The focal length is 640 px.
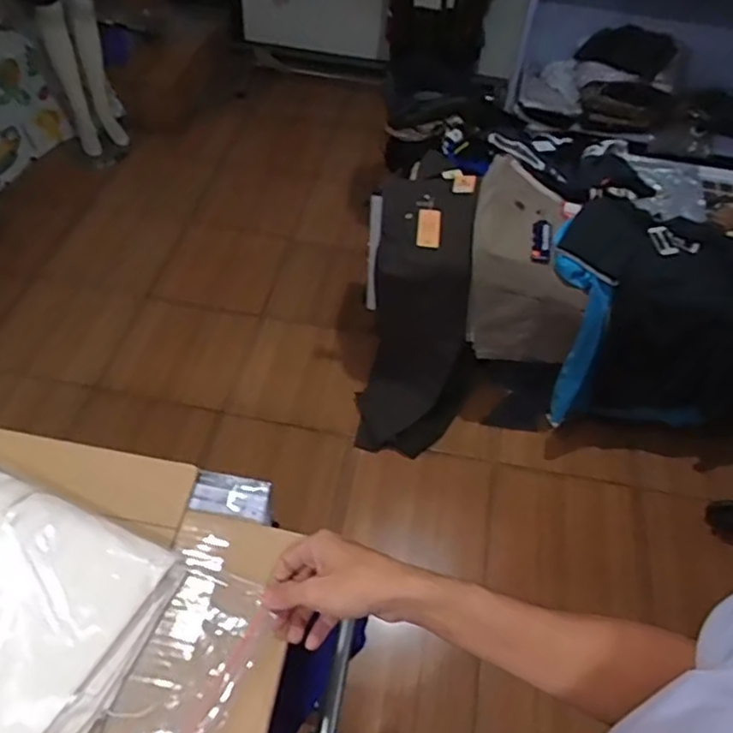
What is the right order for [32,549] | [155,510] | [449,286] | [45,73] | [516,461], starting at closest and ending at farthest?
1. [32,549]
2. [155,510]
3. [449,286]
4. [516,461]
5. [45,73]

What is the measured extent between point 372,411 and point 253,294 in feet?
1.928

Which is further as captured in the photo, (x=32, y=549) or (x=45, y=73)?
(x=45, y=73)

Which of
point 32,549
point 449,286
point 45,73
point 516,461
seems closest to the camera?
point 32,549

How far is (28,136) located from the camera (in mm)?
2499

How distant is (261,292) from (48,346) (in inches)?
26.51

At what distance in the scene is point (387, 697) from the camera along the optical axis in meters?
1.455

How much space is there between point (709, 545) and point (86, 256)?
2067 mm

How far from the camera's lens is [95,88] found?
2.441m

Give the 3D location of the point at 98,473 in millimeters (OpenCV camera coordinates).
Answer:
(-271, 108, 649)

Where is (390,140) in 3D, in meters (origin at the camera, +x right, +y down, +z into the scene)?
(0.071, -0.680, 1.932)

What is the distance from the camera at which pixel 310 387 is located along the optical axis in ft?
6.341

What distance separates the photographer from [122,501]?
0.637m

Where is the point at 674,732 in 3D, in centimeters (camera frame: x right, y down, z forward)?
(14.4, 17.1, 30.1)

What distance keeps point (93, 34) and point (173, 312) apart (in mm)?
1131

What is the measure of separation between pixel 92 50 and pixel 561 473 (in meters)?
2.170

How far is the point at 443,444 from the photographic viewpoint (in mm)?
1827

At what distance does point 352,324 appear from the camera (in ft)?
7.340

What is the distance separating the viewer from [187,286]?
2110 millimetres

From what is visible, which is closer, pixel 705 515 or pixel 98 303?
pixel 705 515

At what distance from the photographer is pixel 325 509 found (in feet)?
5.883

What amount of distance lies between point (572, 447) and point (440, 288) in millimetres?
709

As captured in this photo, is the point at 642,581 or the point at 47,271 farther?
the point at 47,271
